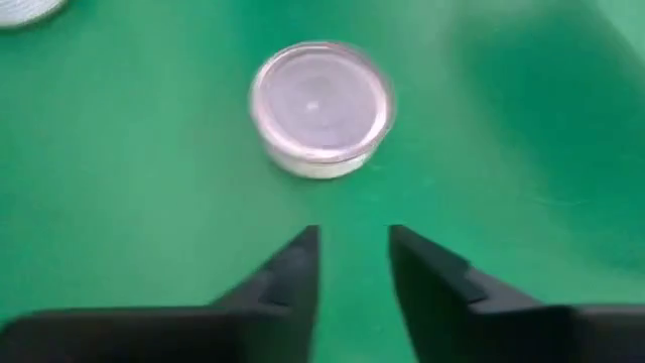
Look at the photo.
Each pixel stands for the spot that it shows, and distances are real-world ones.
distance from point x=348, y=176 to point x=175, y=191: 11 centimetres.
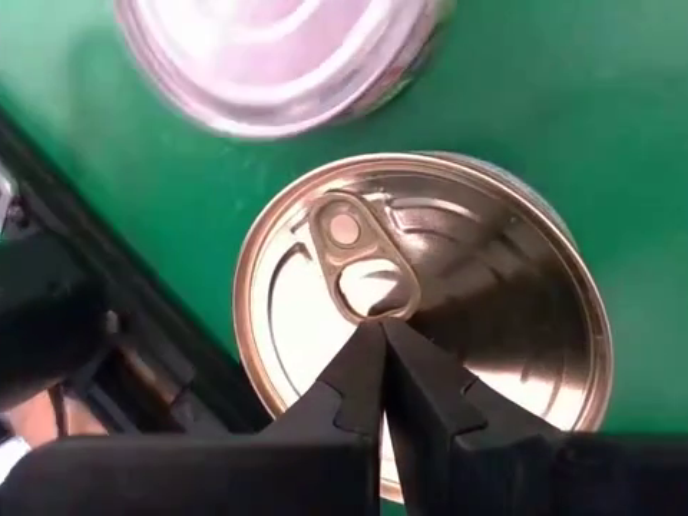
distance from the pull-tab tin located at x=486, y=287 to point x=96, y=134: 15 centimetres.
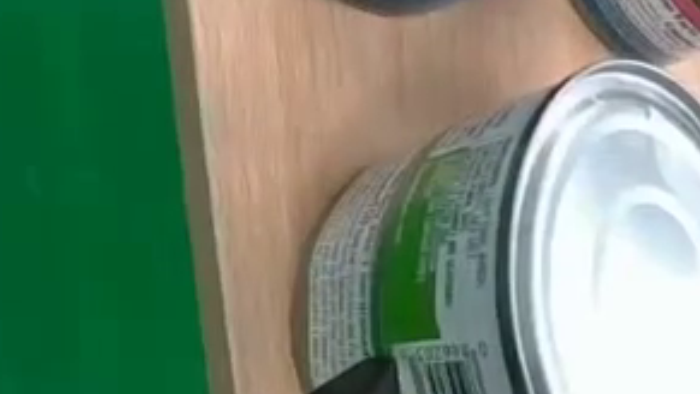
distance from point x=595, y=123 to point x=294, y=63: 7 centimetres.
